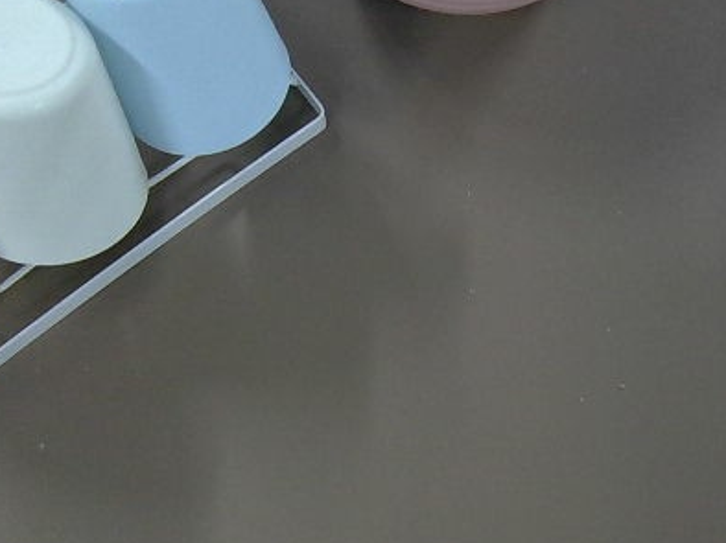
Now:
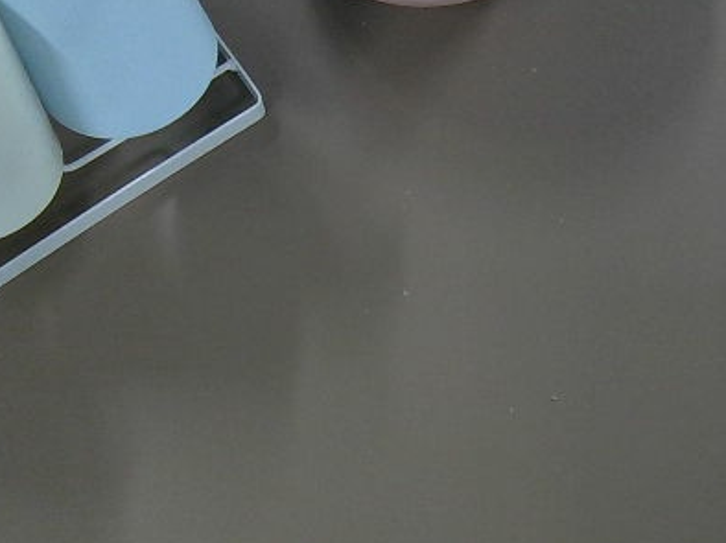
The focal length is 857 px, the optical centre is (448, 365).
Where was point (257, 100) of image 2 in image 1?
[319, 112]
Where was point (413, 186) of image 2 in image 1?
[473, 187]
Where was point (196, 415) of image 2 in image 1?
[277, 417]
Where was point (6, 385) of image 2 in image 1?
[94, 397]
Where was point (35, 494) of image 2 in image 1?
[127, 500]
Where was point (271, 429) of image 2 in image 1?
[350, 428]
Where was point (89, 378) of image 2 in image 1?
[173, 387]
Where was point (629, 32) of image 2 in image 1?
[674, 27]
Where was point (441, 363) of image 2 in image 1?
[510, 357]
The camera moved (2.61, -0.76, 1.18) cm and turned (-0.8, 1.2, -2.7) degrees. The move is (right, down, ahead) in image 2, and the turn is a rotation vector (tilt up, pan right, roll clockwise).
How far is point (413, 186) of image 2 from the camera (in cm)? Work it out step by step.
Same point in image 1: (473, 187)
Lens distortion: small
Without the rotation = (473, 187) rotated by (0.8, -1.2, 2.7) degrees = (464, 176)
Parallax in x = 464 - 413 = 51 px
Pixels from centre = 464 - 448 = 16 px
Depth = (focal length · move right - pixels from centre · move ahead) / parallax = (857 · 2.61 - 16 · 1.18) / 51 = (2236.77 - 18.88) / 51 = 2217.89 / 51 = 43.5 cm
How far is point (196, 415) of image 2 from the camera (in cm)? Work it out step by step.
Same point in image 1: (277, 417)
Lens distortion: small
Without the rotation = (277, 417) rotated by (0.8, -1.2, 2.7) degrees = (256, 397)
Parallax in x = 256 - 196 = 60 px
Pixels from centre = 256 - 448 = -192 px
Depth = (focal length · move right - pixels from centre · move ahead) / parallax = (857 · 2.61 - (-192) · 1.18) / 60 = (2236.77 - (-226.56)) / 60 = 2463.33 / 60 = 41.1 cm
